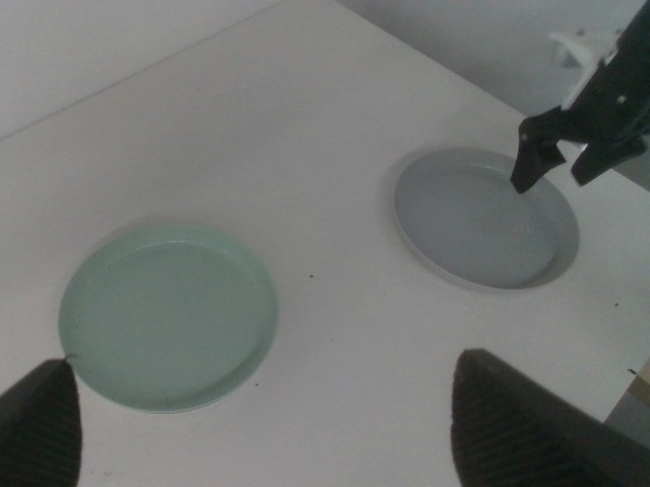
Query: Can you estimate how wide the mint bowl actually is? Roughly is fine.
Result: 0.19 m
